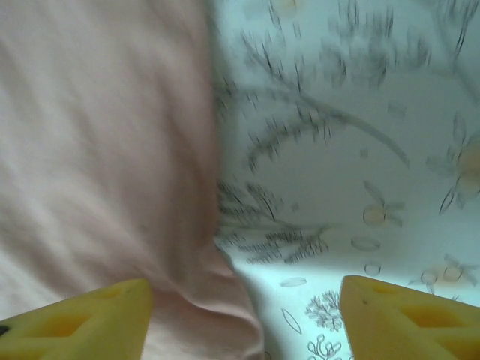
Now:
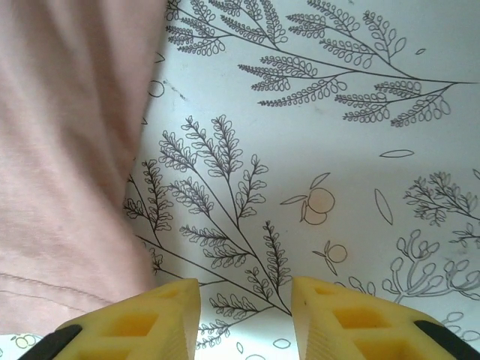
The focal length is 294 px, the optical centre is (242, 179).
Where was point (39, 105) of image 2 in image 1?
[23, 279]
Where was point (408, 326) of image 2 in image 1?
on the gripper
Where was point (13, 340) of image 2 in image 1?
out of view
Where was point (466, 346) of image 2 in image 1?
on the gripper
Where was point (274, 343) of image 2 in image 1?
out of view
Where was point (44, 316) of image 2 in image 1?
out of view
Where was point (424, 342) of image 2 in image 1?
on the gripper
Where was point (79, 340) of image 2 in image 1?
on the gripper
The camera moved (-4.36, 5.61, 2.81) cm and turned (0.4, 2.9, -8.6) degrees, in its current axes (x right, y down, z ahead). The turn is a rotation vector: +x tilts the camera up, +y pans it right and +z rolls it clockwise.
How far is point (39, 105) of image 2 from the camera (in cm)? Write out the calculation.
In image 1: (23, 279)
Lens distortion: small
Without the rotation = (23, 279) rotated by (-0.4, -2.9, 8.6) degrees = (-15, 249)
Disparity in y = 249 − 105 = 144 px
Pixels from centre = 249 − 179 = 70 px
Depth = (focal length × move down − pixels from centre × move ahead) / disparity = (294 × 5.61 − 70 × 2.81) / 144 = (1649.34 − 196.7) / 144 = 1452.64 / 144 = 10.1 cm
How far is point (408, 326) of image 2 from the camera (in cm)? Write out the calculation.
In image 1: it moves with the camera, so can't triangulate
Depth ≈ 6.1 cm
